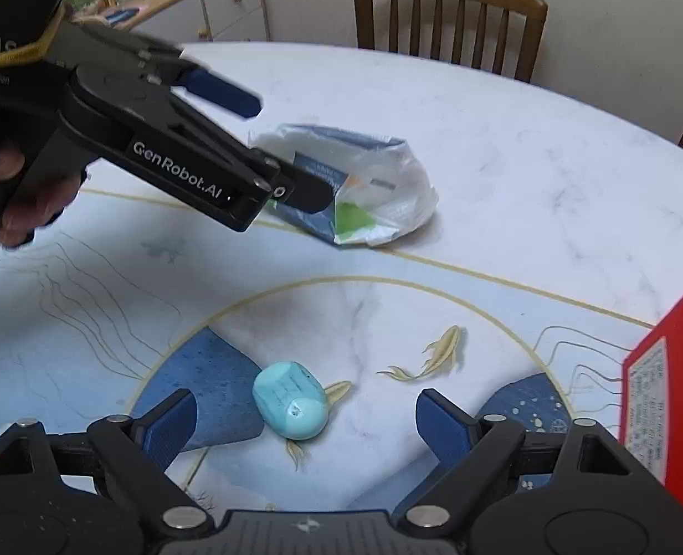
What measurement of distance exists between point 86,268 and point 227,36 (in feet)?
2.842

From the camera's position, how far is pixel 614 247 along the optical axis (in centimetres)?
26.0

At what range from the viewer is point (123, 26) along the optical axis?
0.556m

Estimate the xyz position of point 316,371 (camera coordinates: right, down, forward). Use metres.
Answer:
(-0.013, 0.048, 0.210)

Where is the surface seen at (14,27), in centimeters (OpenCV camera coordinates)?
(-9.8, -8.0, 8.0)

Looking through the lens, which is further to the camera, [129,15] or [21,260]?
[129,15]

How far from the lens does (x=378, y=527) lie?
0.054 m

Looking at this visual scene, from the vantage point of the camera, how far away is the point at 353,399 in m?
0.200

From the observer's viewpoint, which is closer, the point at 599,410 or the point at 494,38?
the point at 599,410

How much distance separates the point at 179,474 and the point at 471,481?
160mm

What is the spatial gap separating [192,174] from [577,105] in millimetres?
436

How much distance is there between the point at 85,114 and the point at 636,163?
1.445 feet

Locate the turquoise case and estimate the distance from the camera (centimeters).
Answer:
(292, 406), 17.6 centimeters

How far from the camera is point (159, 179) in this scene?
12.8 centimetres

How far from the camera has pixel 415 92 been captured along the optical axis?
38.2 cm

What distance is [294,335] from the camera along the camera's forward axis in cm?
22.3

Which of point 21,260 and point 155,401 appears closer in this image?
point 155,401

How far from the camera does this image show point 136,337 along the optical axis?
0.222 m
